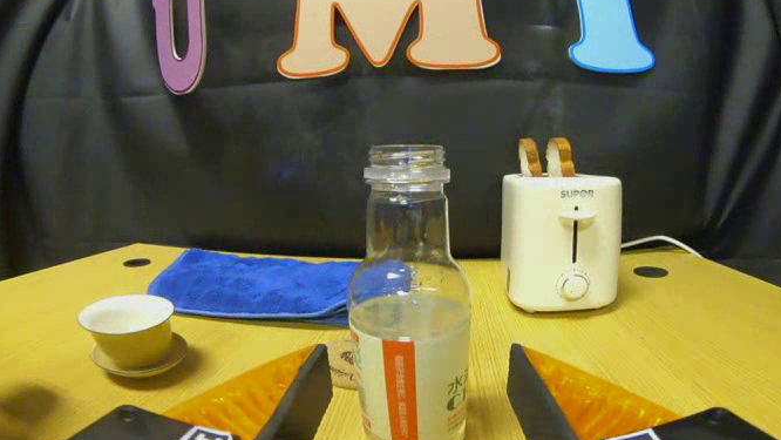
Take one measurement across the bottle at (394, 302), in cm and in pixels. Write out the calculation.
Physical size ≈ 5.6 cm
Edges: (348, 302), (469, 302)
Size in pixels = 469 - 348 = 121 px
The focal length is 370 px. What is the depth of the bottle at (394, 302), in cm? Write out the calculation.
Depth = focal length * physical size / size in pixels = 370 * 5.6 / 121 = 17.1 cm
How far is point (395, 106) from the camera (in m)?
0.60
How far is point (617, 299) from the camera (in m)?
0.42
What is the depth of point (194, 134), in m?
0.62
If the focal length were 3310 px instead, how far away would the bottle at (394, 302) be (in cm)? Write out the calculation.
Depth = focal length * physical size / size in pixels = 3310 * 5.6 / 121 = 153.2 cm
